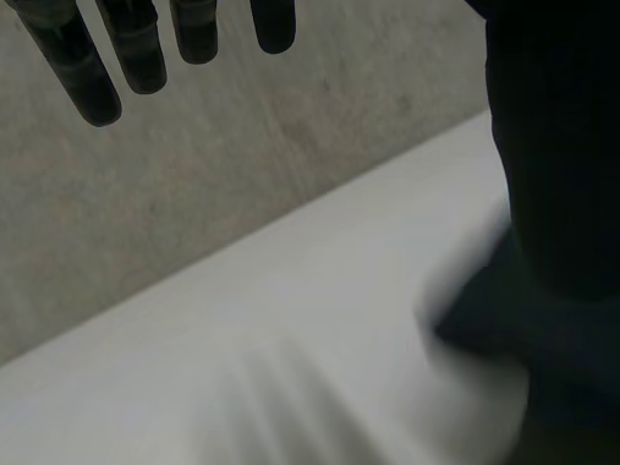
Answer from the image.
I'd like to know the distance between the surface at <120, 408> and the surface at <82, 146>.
Approximately 37.0 cm.
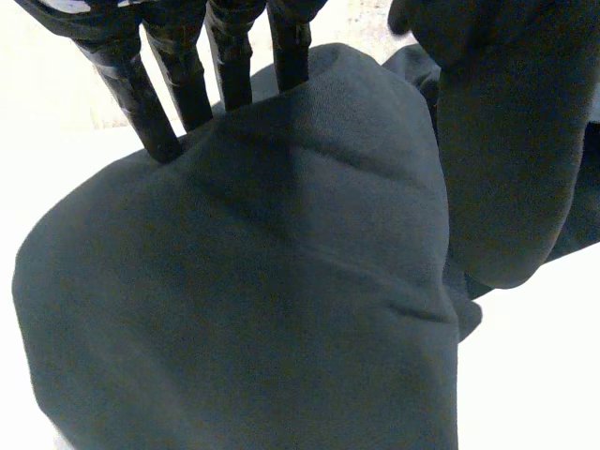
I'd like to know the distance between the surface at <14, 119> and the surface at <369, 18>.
Approximately 84.5 cm.
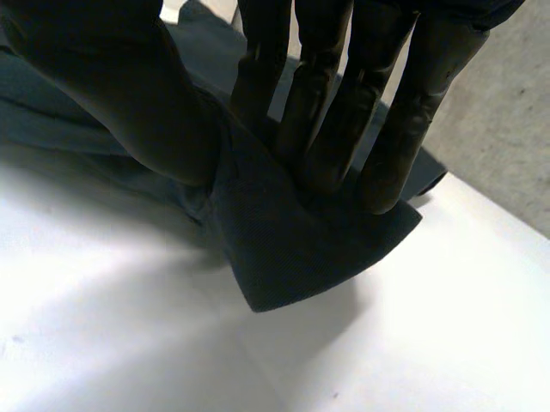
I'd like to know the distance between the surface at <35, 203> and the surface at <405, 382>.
Approximately 18.9 cm.
